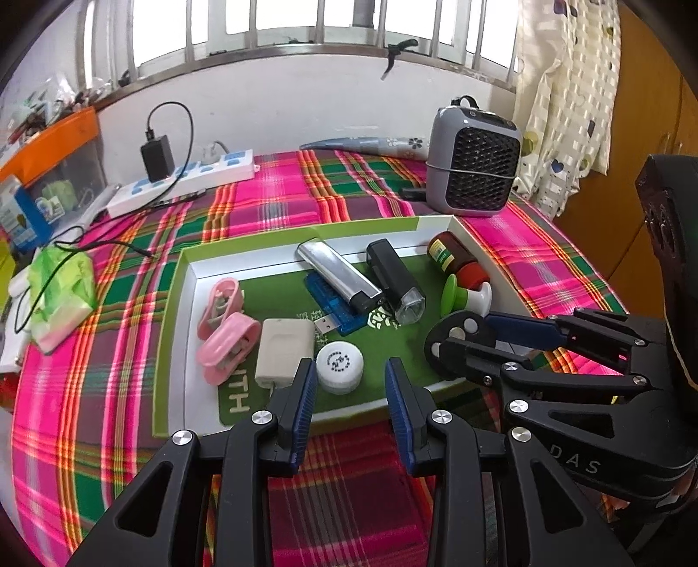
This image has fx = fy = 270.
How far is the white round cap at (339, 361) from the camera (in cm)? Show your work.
Actual size ≈ 3.1 cm
Edges: (339, 341), (339, 394)
Apparent size = 394 - 341 = 53 px
Distance from the camera = focal length · actual size / apparent size = 270 · 3.1 / 53 = 15.8 cm
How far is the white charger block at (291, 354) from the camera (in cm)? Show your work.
Actual size ≈ 3.2 cm
Edges: (258, 350), (312, 357)
Apparent size = √((312 - 258)² + (357 - 350)²) = 54 px
Distance from the camera = focal length · actual size / apparent size = 270 · 3.2 / 54 = 16.0 cm
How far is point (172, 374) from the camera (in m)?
0.133
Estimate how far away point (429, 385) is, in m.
0.158
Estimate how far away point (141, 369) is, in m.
0.149
